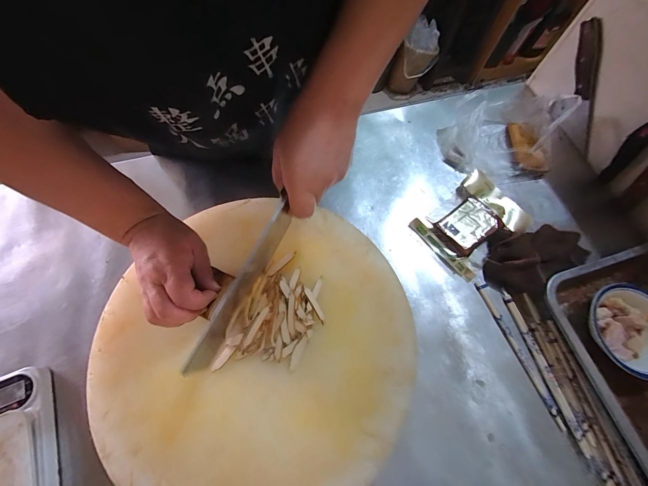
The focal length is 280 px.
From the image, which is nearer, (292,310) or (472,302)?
(292,310)

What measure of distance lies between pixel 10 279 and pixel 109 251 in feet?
0.482

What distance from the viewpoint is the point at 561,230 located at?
0.496m

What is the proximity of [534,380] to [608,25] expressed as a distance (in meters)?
0.597

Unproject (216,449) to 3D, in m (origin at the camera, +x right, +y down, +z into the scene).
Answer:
(-0.123, 0.237, 0.325)

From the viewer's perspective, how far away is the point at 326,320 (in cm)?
38.2

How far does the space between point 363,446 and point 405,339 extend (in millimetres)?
132

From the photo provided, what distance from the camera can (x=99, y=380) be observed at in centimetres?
34.4

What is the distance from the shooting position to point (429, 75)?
64.64 inches

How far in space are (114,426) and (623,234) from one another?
86.3 cm

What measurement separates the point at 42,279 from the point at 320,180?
48.3cm

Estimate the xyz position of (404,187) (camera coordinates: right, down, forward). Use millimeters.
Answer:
(154, -105, 541)

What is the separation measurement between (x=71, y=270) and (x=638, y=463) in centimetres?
84.1

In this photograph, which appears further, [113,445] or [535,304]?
[535,304]

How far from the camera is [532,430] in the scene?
1.273 ft

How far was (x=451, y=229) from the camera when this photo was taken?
18.97 inches

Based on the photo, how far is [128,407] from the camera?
0.332m

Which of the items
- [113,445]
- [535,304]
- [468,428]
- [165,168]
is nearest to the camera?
[113,445]

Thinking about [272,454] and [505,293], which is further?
[505,293]

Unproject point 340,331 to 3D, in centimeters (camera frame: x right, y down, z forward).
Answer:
(2.2, 11.8, 37.9)

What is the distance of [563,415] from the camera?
39.4cm

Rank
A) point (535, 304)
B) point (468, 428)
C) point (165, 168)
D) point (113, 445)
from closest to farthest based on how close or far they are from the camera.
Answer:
point (113, 445), point (468, 428), point (535, 304), point (165, 168)

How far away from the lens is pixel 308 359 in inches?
14.23
